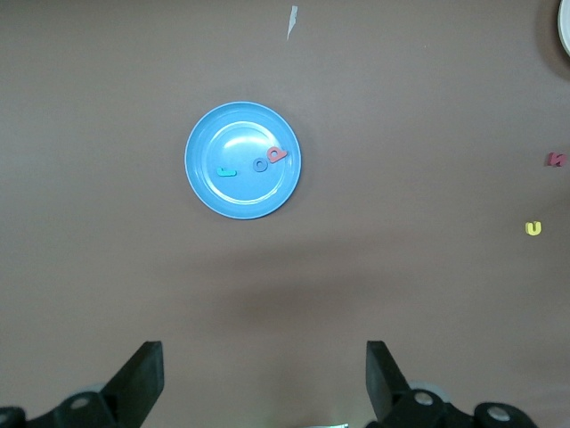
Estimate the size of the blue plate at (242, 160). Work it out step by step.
Real size ≈ 19.8 cm
Edge pixels: (243, 102), (243, 218)
Size in pixels = 218 - 102 = 116 px
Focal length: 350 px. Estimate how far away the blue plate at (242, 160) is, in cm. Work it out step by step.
Depth = focal length × real size / size in pixels = 350 × 19.8 / 116 = 59.7 cm
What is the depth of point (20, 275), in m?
0.641
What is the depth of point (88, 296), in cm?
64.7
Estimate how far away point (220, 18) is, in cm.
57.6
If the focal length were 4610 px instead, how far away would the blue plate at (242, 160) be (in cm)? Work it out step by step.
Depth = focal length × real size / size in pixels = 4610 × 19.8 / 116 = 786.9 cm
